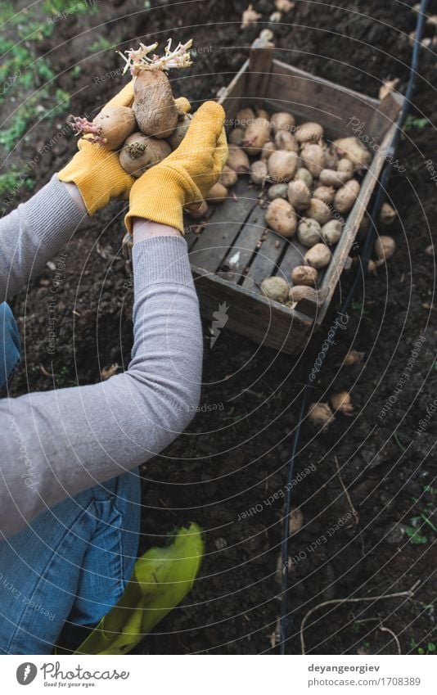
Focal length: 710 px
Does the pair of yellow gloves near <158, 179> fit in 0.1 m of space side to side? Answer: No
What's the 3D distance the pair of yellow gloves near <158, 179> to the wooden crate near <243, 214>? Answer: 0.321 m
